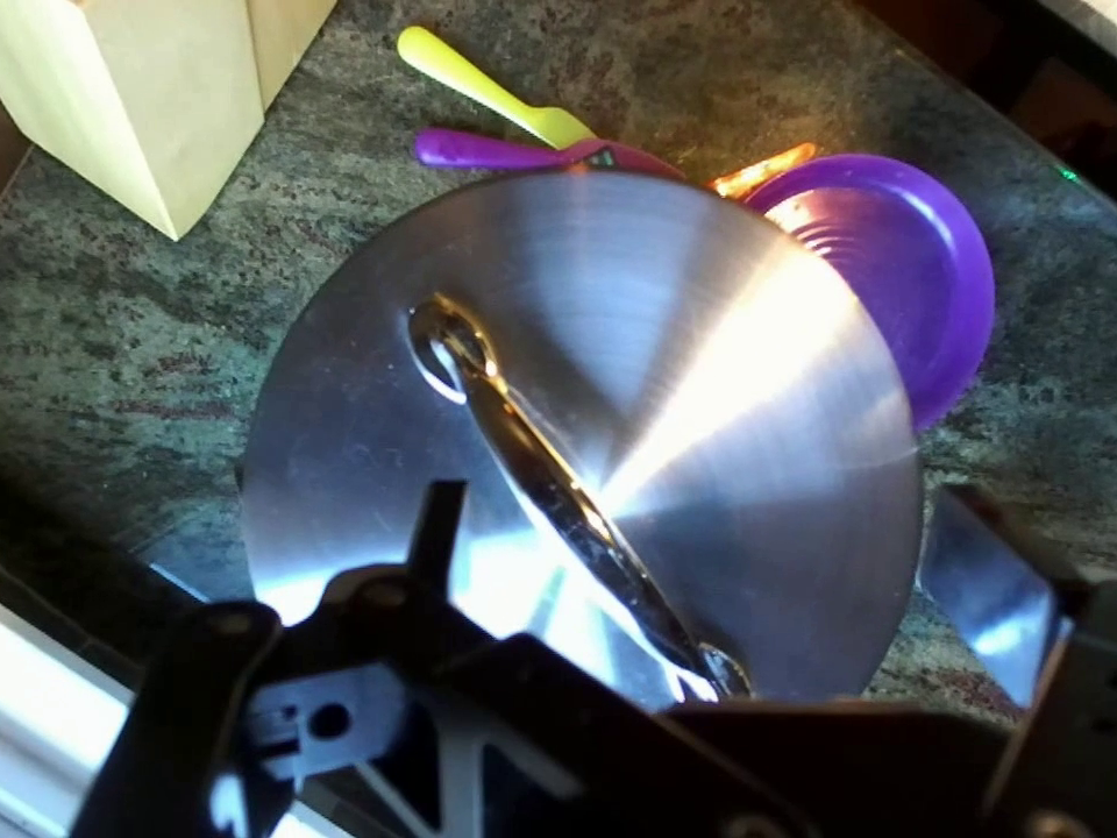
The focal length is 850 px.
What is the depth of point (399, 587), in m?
0.12
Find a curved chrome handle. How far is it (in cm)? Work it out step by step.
Pixel: (452, 350)
Edges: (418, 305), (700, 676)
Span in the image = √((700 - 418)² + (676 - 305)²) = 466 px
Real span ≈ 12.2 cm
Distance from the camera = focal length × real span / span in the image = 850 × 12.2 / 466 = 22.3 cm
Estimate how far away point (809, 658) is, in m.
0.23
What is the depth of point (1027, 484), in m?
0.57
